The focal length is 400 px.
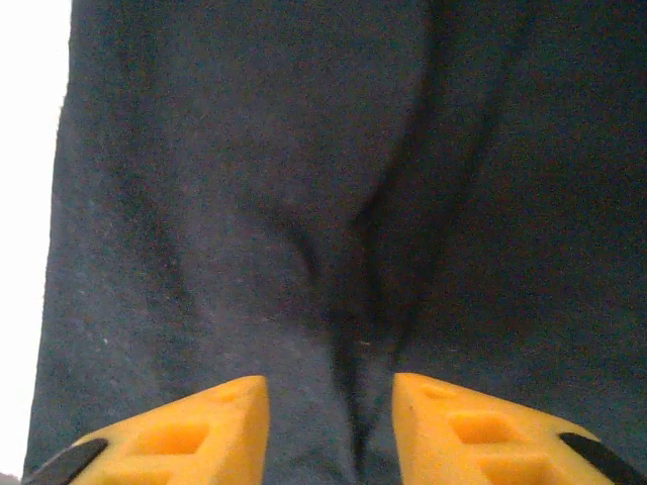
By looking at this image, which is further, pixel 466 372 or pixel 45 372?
pixel 45 372

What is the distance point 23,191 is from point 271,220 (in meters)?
0.099

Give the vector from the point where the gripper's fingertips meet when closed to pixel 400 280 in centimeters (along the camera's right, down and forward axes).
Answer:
(2.3, -2.3, 3.3)

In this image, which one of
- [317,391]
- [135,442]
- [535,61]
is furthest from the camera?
[317,391]

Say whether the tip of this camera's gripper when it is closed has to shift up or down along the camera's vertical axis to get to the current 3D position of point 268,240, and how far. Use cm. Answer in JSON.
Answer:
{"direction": "up", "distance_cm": 3.6}

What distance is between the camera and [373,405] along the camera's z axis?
132 millimetres

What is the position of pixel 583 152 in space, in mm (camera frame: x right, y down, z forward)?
(74, -26, 113)

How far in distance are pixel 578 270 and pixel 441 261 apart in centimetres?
4.1

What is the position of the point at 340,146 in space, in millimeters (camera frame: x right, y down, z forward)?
(4, -29, 120)

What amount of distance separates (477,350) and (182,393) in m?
0.105

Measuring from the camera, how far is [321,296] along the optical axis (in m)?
0.130

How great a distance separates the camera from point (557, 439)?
6.1 centimetres

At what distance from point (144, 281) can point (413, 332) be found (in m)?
0.096

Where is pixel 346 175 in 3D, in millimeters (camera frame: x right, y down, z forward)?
(6, -20, 121)

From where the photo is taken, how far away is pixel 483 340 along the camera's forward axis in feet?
0.409

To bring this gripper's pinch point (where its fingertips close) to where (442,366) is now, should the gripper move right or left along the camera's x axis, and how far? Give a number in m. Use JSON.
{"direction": "right", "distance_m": 0.036}

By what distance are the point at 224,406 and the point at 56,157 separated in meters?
0.122

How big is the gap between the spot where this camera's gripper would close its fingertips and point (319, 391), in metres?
0.046

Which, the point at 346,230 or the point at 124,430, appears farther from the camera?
the point at 346,230

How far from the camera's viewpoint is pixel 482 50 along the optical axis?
0.110 meters

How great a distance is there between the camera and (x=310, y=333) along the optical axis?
0.131 m

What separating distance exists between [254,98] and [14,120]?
93 mm

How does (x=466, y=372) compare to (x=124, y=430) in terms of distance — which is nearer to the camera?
(x=124, y=430)

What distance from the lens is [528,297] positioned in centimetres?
12.1

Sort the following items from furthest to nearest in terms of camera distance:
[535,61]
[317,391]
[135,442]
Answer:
[317,391] → [535,61] → [135,442]

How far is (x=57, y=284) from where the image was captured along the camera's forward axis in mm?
150

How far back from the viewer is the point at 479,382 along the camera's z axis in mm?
125
